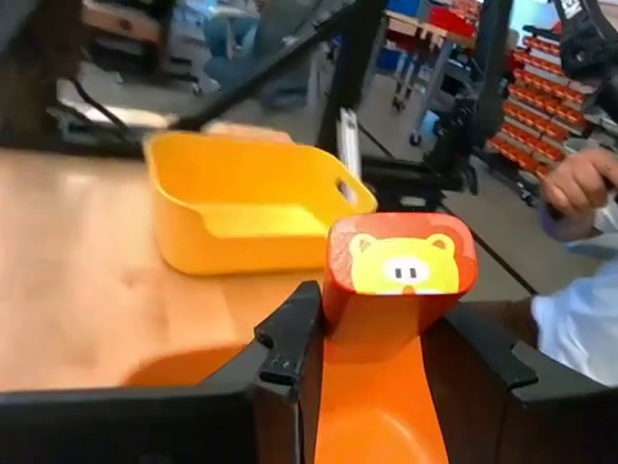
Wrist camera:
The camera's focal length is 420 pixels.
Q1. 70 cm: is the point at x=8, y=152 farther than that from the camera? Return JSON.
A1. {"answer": false}

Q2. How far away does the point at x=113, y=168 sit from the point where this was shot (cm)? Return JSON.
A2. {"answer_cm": 49.1}

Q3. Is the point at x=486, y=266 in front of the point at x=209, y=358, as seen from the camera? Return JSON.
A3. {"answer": false}

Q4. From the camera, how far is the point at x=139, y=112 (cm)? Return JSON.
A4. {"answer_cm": 62.8}

